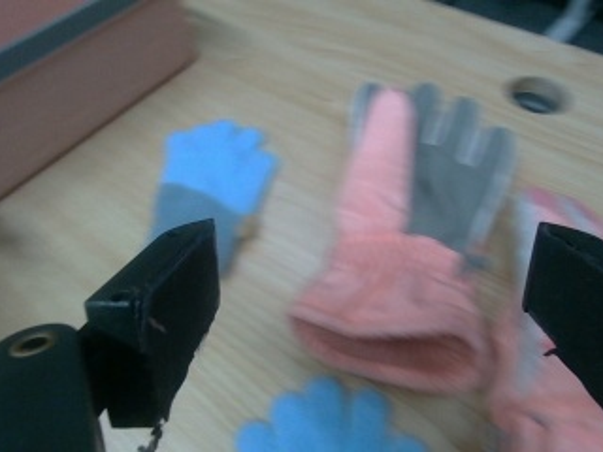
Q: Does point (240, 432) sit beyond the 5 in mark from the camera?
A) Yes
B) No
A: A)
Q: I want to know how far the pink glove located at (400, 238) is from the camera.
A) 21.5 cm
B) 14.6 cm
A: A)
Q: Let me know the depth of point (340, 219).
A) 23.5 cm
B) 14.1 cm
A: A)
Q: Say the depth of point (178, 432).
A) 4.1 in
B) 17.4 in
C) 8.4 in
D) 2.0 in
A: C)
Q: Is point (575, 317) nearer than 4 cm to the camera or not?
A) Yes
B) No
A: B)
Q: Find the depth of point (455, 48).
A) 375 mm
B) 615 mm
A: A)
